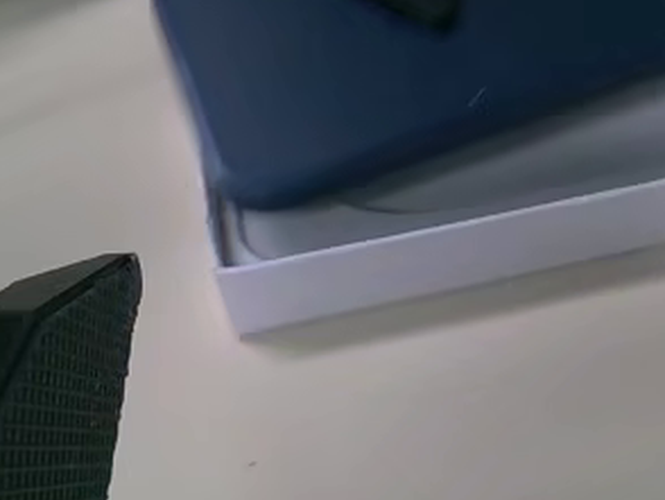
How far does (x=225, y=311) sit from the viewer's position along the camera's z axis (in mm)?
200

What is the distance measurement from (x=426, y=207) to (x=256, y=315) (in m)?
0.049

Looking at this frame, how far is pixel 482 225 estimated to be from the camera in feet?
0.625

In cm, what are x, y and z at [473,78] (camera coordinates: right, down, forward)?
(3.1, -3.7, 19.2)

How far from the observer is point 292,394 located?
7.18 inches

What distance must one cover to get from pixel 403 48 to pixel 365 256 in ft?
0.156

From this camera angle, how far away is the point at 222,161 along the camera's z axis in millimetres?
188

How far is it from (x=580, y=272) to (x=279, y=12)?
3.56 inches

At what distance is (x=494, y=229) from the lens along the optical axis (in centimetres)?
19.1

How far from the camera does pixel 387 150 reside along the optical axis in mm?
186

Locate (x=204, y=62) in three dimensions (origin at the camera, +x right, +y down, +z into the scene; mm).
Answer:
(-29, -43, 203)

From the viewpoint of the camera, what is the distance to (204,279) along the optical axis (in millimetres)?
207

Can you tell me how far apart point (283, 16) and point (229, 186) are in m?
0.047

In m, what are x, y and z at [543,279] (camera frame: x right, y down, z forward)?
(0.046, 0.006, 0.195)

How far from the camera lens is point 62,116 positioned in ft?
0.843

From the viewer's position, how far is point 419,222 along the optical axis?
210mm

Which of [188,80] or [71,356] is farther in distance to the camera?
[188,80]

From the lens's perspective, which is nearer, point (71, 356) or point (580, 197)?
point (71, 356)

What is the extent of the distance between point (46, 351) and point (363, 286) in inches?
4.83

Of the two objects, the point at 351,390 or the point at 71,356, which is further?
the point at 351,390

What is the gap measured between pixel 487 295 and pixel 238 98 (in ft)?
0.227
